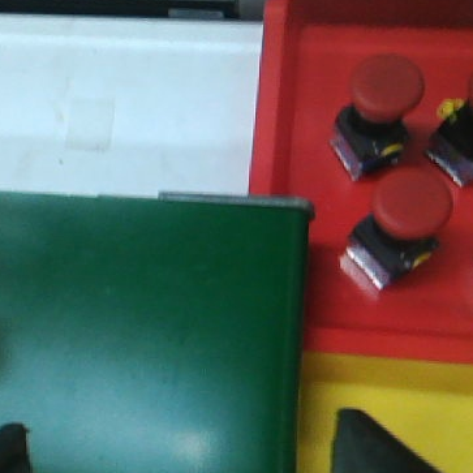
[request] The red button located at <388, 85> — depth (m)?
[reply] 0.329 meters
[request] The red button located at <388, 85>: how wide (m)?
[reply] 0.036 meters
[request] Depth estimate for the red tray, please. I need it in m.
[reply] 0.363 meters
